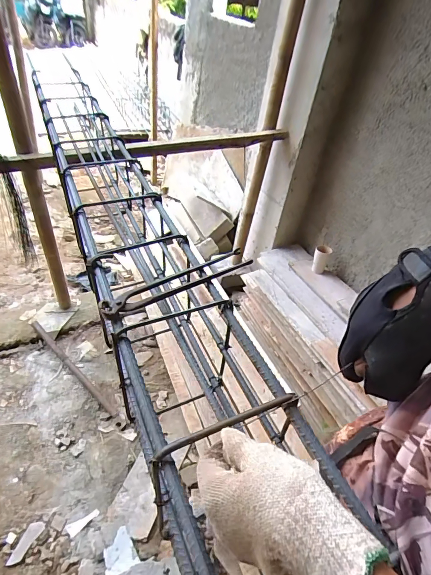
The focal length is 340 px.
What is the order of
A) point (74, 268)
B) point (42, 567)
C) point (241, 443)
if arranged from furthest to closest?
1. point (74, 268)
2. point (42, 567)
3. point (241, 443)

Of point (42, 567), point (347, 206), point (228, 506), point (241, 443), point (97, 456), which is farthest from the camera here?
point (347, 206)

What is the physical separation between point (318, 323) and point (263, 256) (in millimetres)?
488

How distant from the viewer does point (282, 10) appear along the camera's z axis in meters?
1.379

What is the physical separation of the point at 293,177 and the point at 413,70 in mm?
583

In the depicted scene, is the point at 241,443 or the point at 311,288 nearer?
the point at 241,443

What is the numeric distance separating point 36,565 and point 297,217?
1741mm

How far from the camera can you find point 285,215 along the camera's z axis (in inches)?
69.04

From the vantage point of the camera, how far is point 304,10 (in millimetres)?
1309

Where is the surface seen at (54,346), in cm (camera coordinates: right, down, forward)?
(-77.0, 28.0, 161.9)

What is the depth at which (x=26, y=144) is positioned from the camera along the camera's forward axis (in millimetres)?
1250

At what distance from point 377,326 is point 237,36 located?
2445 mm

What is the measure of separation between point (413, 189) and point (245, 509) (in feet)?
4.440

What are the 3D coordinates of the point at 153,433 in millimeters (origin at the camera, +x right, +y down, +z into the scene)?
(-64, 150, 348)

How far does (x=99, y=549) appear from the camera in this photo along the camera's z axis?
42.19 inches

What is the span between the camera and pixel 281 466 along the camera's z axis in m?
0.258

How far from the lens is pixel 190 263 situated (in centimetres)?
55.1

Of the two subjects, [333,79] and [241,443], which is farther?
[333,79]

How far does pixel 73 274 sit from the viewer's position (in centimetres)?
212.1

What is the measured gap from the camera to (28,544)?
3.534 ft

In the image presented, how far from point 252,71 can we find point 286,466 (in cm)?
227.2

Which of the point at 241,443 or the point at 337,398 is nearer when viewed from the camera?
the point at 241,443

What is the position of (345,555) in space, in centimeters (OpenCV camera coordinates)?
(8.0, 16.6, 21.0)
